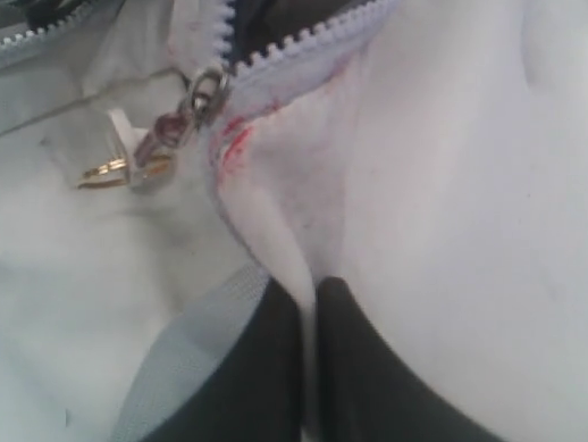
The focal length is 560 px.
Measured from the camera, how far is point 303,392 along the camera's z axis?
0.356ft

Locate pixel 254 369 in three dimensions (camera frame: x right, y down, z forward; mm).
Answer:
(-6, 22, 85)

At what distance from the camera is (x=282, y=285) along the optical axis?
0.11 meters

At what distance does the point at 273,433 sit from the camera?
2.67 inches

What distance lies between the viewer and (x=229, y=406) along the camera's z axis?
7.5cm

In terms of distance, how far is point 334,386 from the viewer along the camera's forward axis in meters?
0.08

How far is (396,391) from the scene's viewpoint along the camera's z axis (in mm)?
78

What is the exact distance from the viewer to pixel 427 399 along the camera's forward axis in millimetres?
74

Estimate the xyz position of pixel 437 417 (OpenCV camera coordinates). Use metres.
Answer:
(0.018, 0.024, 0.072)

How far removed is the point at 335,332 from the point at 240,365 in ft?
0.06

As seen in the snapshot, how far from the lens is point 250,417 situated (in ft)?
0.24

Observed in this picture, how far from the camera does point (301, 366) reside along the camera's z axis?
104 mm

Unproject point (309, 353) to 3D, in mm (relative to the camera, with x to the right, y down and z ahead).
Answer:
(3, 25, 107)
